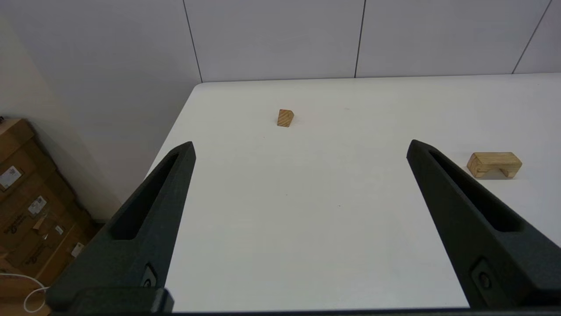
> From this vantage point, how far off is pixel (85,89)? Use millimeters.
Pixel (85,89) sits about 752mm away.
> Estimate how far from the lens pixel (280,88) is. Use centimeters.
Somewhere near 69.9cm.
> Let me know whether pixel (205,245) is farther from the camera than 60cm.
no
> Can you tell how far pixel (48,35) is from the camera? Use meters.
Depth: 0.660m.
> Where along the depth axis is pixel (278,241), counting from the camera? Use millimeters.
About 370mm.
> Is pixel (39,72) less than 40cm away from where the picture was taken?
no
